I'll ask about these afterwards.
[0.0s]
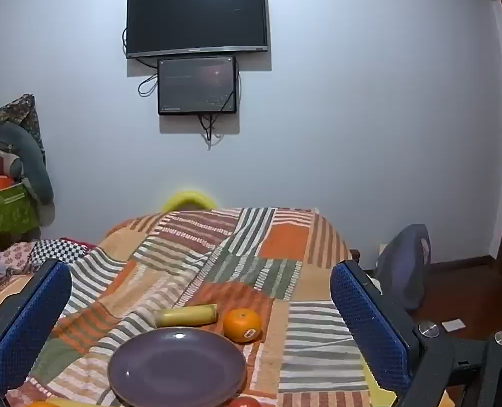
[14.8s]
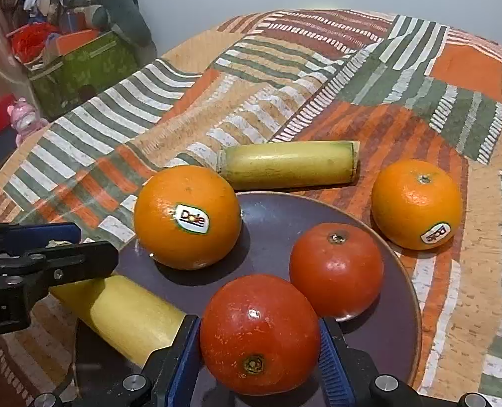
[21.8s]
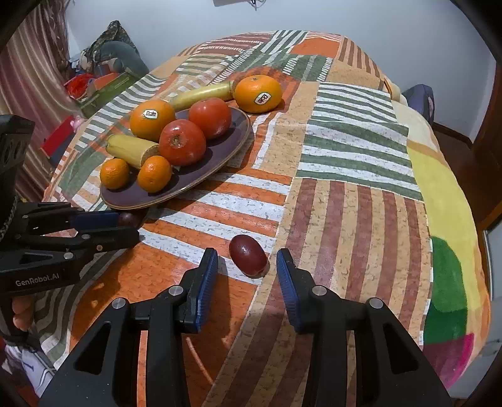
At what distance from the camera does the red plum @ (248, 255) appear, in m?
0.112 m
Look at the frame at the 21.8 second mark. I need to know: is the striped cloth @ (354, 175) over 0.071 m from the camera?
yes
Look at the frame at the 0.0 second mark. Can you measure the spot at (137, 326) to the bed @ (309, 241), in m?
0.501 m
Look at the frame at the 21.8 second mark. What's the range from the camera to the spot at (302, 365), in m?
0.076 m
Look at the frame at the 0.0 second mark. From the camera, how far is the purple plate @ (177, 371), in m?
0.390 m
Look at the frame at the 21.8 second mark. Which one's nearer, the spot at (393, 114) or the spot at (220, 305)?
the spot at (220, 305)
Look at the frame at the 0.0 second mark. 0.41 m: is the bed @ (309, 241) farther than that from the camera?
yes
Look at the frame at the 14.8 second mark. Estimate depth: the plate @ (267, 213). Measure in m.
0.210 m
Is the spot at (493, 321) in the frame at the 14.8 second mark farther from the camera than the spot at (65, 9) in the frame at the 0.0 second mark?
no
